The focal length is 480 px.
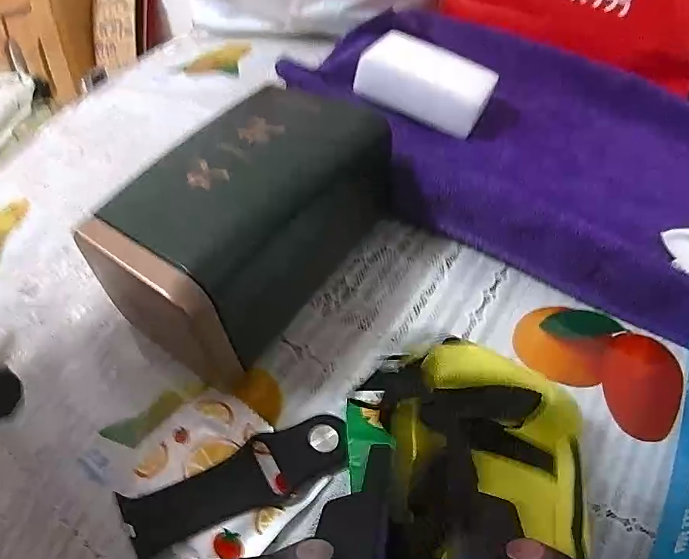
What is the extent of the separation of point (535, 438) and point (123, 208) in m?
0.166

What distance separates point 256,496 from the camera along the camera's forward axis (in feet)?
0.506

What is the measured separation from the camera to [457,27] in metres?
0.341

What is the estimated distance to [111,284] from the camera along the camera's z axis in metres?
0.182

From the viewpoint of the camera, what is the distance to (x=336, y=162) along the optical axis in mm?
182

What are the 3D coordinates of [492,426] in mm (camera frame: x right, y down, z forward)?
(40, 40, 121)

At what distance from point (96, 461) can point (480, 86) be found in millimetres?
283

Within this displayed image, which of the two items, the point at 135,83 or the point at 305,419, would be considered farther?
the point at 135,83

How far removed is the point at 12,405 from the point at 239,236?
0.104 metres

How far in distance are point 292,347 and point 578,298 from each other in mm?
131

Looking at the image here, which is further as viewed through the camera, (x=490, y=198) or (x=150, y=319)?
(x=490, y=198)

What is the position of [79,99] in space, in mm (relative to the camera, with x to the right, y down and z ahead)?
(-262, -180, 390)

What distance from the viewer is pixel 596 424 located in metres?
0.164

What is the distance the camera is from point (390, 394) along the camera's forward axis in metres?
0.128

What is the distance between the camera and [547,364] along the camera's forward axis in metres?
0.183

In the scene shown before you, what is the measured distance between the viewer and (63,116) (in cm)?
37.2

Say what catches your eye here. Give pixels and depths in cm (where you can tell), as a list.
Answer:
- metal snap (324,439): 16.9 cm
- purple towel (603,160): 26.9 cm
- fruit-print sachet (194,431): 17.4 cm
- fruit-print tablecloth (472,276): 21.5 cm
- yellow mesh pouch (487,431)
- white sponge block (425,83): 26.7 cm
